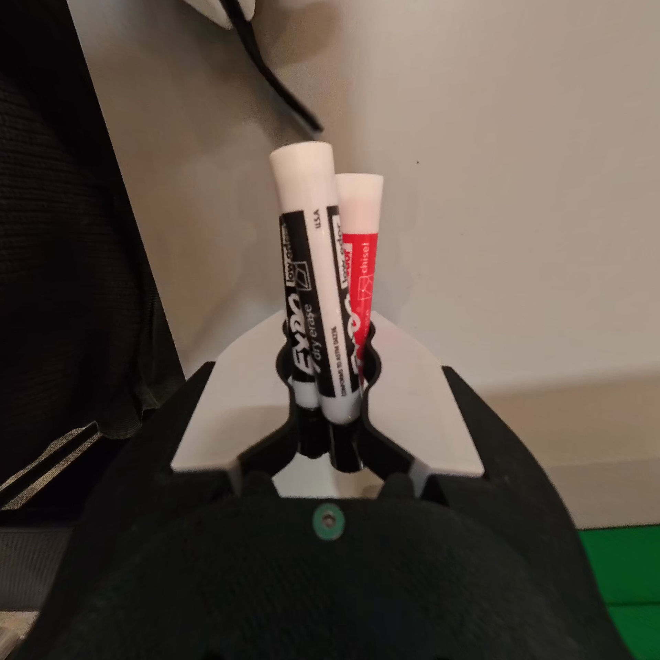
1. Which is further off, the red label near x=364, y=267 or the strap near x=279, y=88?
strap
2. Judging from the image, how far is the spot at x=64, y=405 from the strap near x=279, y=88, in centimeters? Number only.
26.6
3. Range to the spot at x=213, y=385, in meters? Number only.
0.085
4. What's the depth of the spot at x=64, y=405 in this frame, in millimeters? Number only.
215
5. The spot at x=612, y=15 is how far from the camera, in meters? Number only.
0.126
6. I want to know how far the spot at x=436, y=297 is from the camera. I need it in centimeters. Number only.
17.3
